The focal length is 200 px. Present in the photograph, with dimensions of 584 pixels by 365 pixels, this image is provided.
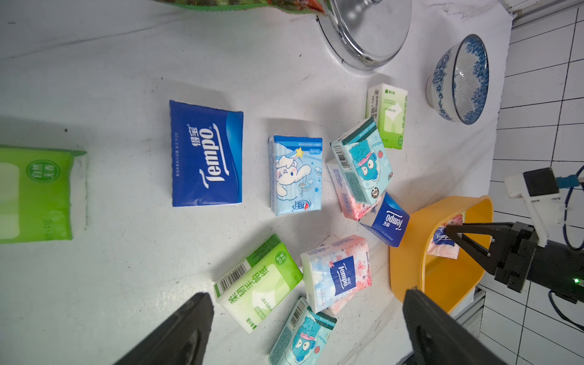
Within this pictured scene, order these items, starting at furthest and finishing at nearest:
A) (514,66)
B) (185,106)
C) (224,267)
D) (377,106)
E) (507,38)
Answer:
1. (514,66)
2. (507,38)
3. (377,106)
4. (224,267)
5. (185,106)

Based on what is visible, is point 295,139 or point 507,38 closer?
point 295,139

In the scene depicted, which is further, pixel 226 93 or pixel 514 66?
pixel 514 66

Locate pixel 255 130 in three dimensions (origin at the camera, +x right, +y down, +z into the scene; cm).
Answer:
(-4.5, -4.9, 20.3)

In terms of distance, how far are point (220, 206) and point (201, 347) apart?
0.403 feet

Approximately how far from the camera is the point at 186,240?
184 millimetres

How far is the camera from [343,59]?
0.805 feet

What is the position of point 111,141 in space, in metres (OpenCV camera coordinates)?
(-0.139, -0.028, 0.150)

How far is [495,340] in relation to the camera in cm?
61.6

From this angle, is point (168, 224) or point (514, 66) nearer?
point (168, 224)

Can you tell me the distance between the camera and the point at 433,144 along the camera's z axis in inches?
14.72

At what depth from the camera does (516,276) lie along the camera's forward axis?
245 mm

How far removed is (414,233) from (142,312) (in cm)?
33.0

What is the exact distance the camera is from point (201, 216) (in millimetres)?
187

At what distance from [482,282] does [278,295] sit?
73.4cm

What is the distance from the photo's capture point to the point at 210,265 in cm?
19.7

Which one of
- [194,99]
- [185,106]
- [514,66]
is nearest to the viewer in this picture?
[185,106]

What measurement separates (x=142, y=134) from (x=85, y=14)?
0.076 metres

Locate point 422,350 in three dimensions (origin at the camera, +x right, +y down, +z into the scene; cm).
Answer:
(4.8, 6.3, 8.2)

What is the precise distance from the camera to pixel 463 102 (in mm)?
340

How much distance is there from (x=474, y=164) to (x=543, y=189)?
0.278m

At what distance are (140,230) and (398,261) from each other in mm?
330

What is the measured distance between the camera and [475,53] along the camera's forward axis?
31.6cm
